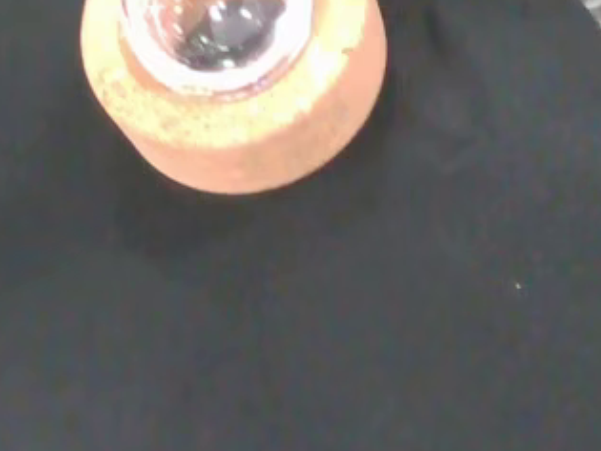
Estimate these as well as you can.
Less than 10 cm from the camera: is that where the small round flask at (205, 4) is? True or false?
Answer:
false
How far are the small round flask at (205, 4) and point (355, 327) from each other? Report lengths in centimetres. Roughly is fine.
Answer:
Looks like 9 cm.
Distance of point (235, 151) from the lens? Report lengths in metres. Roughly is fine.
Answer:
Estimated at 0.30 m.
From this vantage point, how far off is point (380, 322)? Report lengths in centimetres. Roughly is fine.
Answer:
It's about 30 cm away.
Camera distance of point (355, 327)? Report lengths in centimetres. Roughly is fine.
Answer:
Looks like 30 cm.
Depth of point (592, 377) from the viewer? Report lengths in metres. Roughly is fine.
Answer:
Its depth is about 0.29 m.
